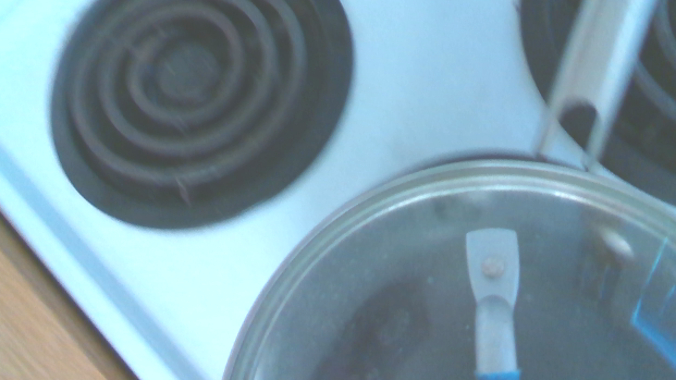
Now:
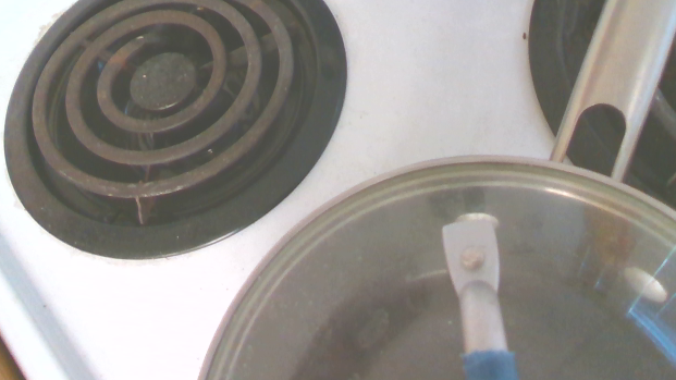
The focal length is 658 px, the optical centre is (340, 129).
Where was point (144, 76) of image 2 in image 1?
[170, 69]
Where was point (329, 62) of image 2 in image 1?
[337, 44]
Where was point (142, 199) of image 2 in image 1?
[183, 182]
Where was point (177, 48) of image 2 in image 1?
[196, 38]
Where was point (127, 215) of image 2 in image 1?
[171, 192]
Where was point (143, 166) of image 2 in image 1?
[180, 154]
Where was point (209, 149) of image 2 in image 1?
[238, 134]
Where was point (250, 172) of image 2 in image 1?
[276, 153]
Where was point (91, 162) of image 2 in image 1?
[134, 152]
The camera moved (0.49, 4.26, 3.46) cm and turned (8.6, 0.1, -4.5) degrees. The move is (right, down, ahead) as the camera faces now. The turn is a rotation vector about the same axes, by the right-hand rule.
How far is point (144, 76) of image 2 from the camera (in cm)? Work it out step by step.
In image 1: (170, 69)
Lens distortion: small
Without the rotation = (170, 69) rotated by (-8.6, -0.1, 4.5) degrees = (171, 155)
Parallax in y = 155 - 76 = 79 px
Pixels from centre = 155 - 129 = 26 px
Depth = (focal length · move down - pixels from centre · move ahead) / parallax = (658 · 4.26 - 26 · 3.46) / 79 = (2803.08 - 89.96) / 79 = 2713.12 / 79 = 34.3 cm
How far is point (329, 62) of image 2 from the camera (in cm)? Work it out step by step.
In image 1: (337, 44)
Lens distortion: small
Without the rotation = (337, 44) rotated by (-8.6, -0.1, 4.5) degrees = (339, 143)
Parallax in y = 143 - 62 = 81 px
Pixels from centre = 143 - 129 = 14 px
Depth = (focal length · move down - pixels from centre · move ahead) / parallax = (658 · 4.26 - 14 · 3.46) / 81 = (2803.08 - 48.44) / 81 = 2754.64 / 81 = 34.0 cm
